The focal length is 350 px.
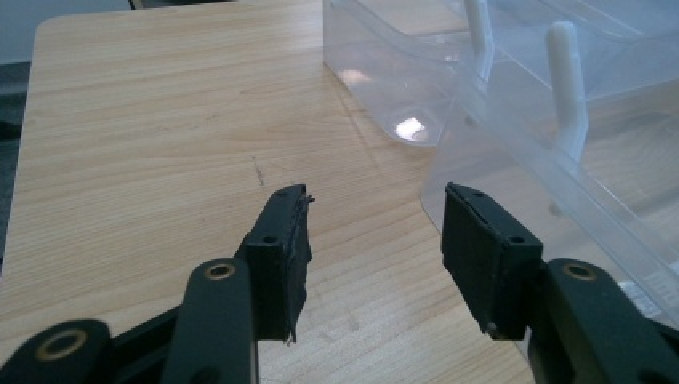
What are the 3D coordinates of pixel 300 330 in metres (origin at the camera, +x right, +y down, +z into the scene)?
(-0.021, 0.073, 0.184)

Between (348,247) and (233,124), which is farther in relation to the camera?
(233,124)

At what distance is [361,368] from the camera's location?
17.5cm

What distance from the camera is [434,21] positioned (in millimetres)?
419

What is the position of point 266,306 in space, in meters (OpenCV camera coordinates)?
(-0.016, 0.025, 0.076)

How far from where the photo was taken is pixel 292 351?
0.582 ft

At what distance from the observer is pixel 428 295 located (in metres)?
0.202

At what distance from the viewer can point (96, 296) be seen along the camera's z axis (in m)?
0.186

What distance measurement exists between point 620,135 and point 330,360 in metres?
0.326

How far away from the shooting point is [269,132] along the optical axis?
27.8cm

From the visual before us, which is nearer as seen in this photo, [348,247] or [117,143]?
[348,247]

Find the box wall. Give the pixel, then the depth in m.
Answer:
(511,172), 0.176 m

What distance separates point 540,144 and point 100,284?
0.759 ft

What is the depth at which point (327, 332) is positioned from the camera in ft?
0.606

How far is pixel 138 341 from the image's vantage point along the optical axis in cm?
6.4

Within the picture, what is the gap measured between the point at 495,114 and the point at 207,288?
0.146 meters

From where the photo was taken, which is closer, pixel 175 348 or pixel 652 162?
pixel 175 348

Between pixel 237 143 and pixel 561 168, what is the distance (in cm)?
21.3
